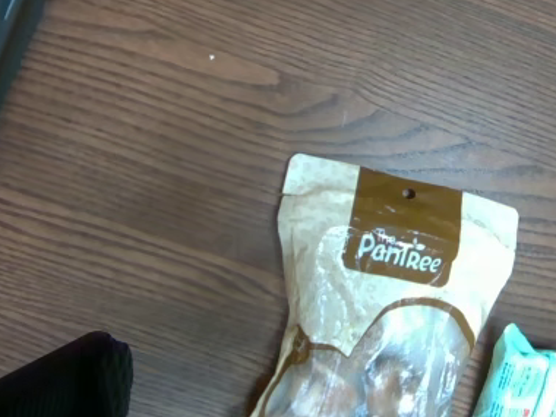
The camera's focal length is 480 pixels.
- How far are the spot at (142, 299) and the spot at (490, 370) from each other? Answer in mm. Number only.
= 221
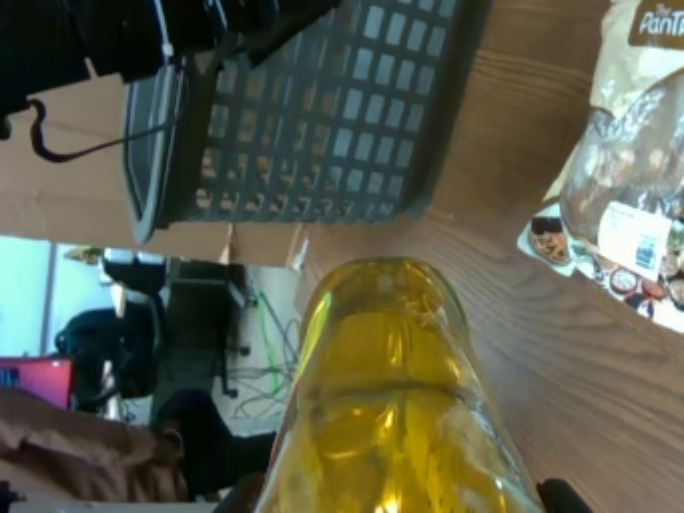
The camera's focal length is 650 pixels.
- How far are the spot at (680, 17) and the spot at (398, 233) from each other? Answer in mm. Number only.
= 402
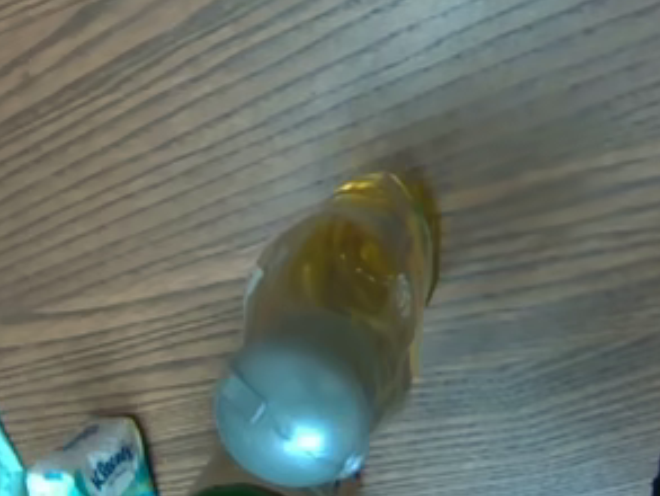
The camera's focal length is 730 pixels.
- How far are the spot at (28, 285) and the spot at (388, 50) from each other? Answer in mm. Number only.
= 193
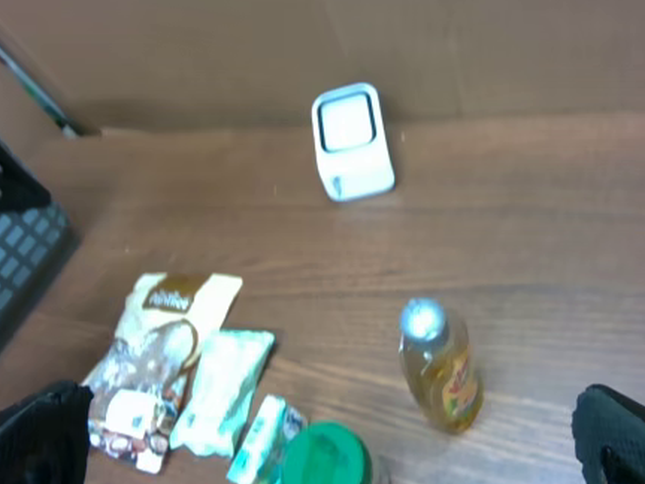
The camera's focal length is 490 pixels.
- How far are the spot at (15, 217) and the spot at (414, 227) from each other? Answer in mm. Number only.
= 528
